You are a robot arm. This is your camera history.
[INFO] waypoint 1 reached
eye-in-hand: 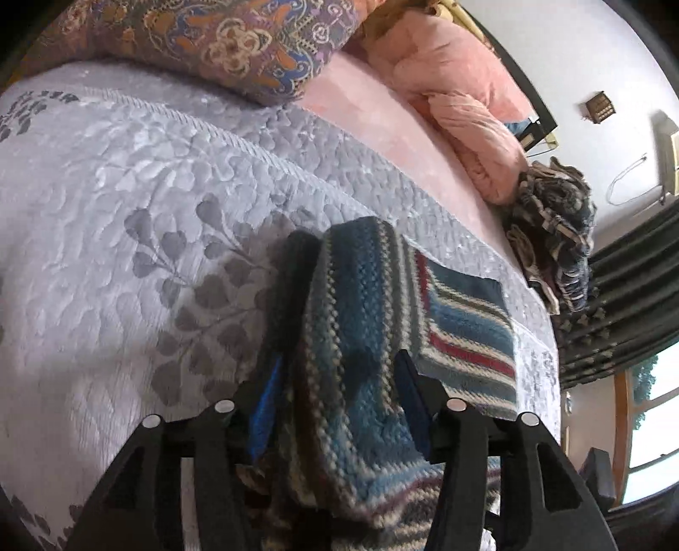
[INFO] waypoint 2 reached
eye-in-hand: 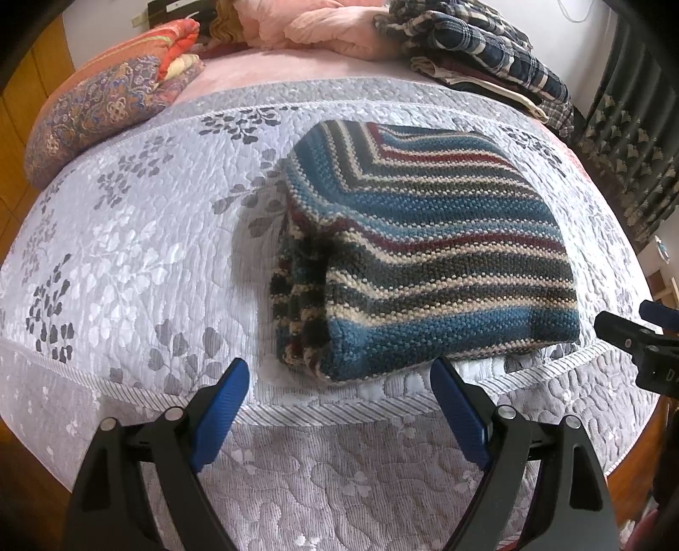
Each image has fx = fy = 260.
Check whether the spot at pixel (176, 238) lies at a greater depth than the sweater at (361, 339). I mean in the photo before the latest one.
Yes.
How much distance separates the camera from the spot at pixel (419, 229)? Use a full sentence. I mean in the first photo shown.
Seen from the camera, the spot at pixel (419, 229) lies at a depth of 337 mm.
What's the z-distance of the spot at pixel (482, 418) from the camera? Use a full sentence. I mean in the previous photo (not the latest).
The camera sees the spot at pixel (482, 418) at a depth of 65 mm.
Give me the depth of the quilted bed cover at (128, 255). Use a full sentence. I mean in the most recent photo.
Along the camera's viewing axis, the quilted bed cover at (128, 255) is 233 mm out.
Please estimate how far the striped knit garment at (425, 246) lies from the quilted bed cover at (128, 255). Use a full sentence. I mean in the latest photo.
distance from the striped knit garment at (425, 246) to the quilted bed cover at (128, 255) is roughly 318 mm
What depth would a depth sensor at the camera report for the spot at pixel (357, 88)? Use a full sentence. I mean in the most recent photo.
Measured from the camera, the spot at pixel (357, 88) is 423 mm away.
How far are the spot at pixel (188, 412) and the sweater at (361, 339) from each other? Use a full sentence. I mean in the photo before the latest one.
In the real scene, the spot at pixel (188, 412) and the sweater at (361, 339) are separated by 113 mm, point to point.
